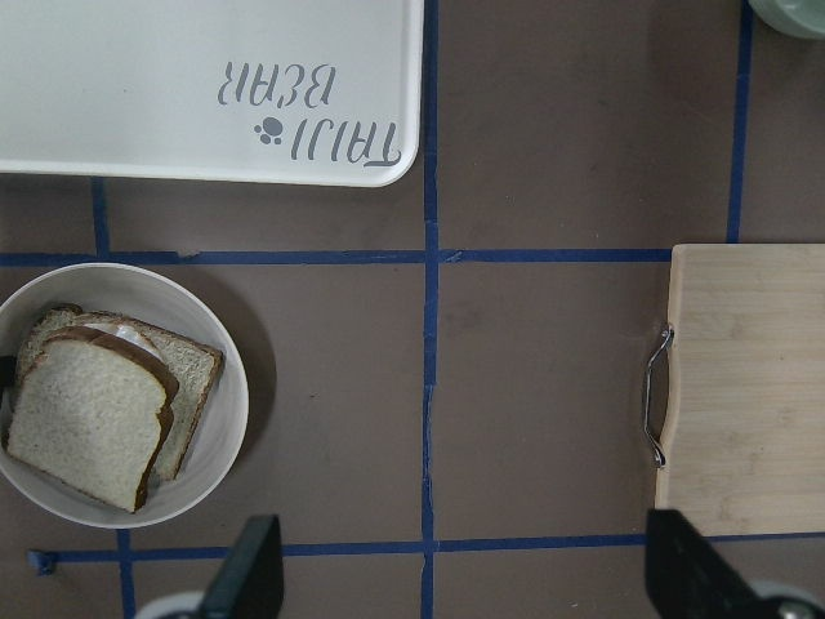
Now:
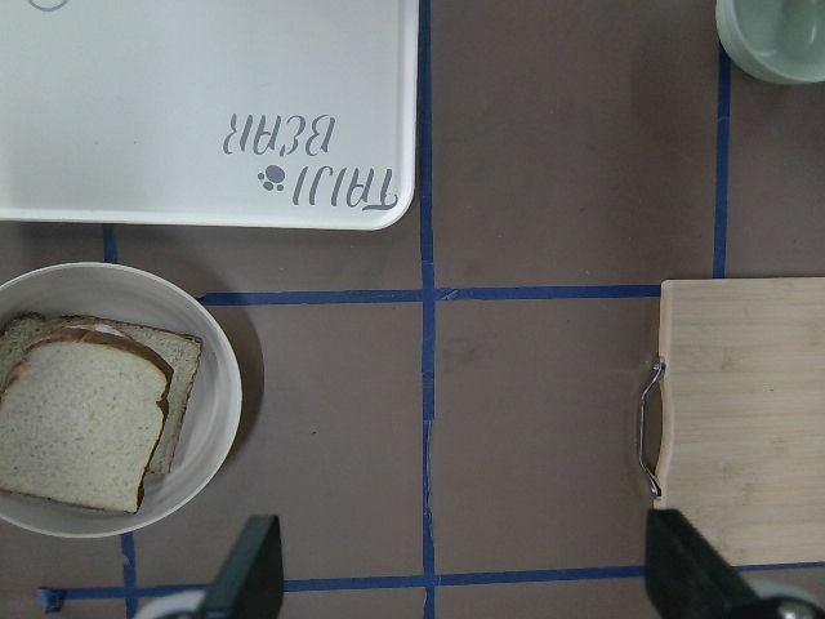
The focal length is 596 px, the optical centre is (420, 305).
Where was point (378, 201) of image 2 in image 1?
[380, 157]
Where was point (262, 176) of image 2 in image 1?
[259, 128]
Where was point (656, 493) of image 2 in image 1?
[660, 461]
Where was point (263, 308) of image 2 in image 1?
[262, 268]
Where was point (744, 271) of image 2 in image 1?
[758, 236]
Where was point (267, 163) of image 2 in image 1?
[264, 114]
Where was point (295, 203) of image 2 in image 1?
[294, 157]
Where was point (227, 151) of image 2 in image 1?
[222, 102]
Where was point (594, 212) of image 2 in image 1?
[606, 172]
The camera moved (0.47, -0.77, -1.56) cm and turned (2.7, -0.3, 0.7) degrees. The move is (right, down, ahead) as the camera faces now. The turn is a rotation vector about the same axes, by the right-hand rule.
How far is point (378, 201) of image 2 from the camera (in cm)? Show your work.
Match in image 1: (380, 157)
Lens distortion: small
With the camera's turn undone = (380, 157) rotated by (-2.7, 0.3, -0.7) degrees = (382, 187)
Parallax in y = 187 - 201 = -14 px
Pixels from centre = 187 - 305 = -118 px
Depth = (focal length · move down - pixels from centre · move ahead) / parallax = (596 · (-0.77) - (-118) · (-1.56)) / (-14) = (-458.92 - 184.08) / (-14) = -643 / (-14) = 45.9 cm
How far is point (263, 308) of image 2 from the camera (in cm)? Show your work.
Match in image 1: (262, 268)
Lens distortion: small
With the camera's turn undone = (262, 268) rotated by (-2.7, 0.3, -0.7) degrees = (265, 298)
Parallax in y = 298 - 308 = -10 px
Pixels from centre = 298 - 305 = -7 px
Depth = (focal length · move down - pixels from centre · move ahead) / parallax = (596 · (-0.77) - (-7) · (-1.56)) / (-10) = (-458.92 - 10.92) / (-10) = -469.84 / (-10) = 47.0 cm
